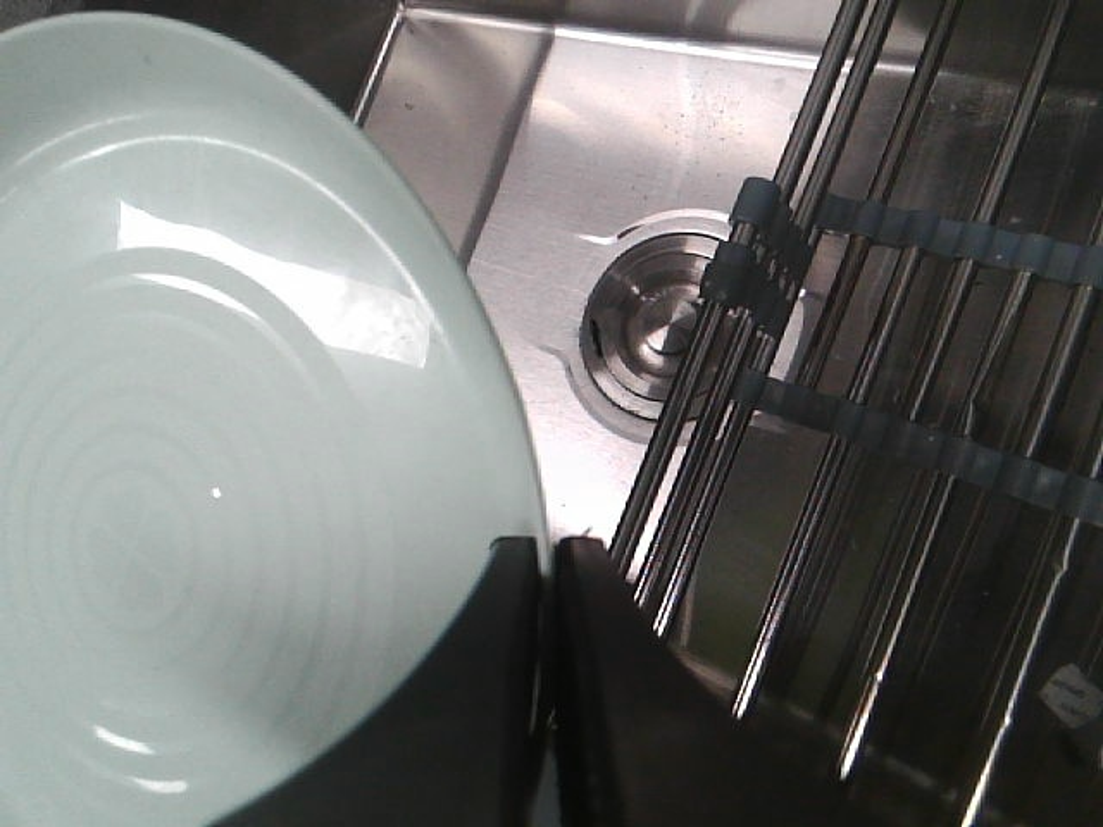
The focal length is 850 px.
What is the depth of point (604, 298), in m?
0.506
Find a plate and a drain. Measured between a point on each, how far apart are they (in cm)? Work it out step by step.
Plate: at (266, 452), depth: about 13.8 cm
Drain: at (641, 309), depth: about 49.7 cm
Gap in the image plane: about 11.3 cm
Depth gap = 49.7 - 13.8 = 35.9 cm
Straight-line distance = sqrt(gap in the image plane^2 + depth gap^2) = sqrt(11.3^2 + 35.9^2) = 37.6 cm
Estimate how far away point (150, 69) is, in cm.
13.8
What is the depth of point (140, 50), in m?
0.135
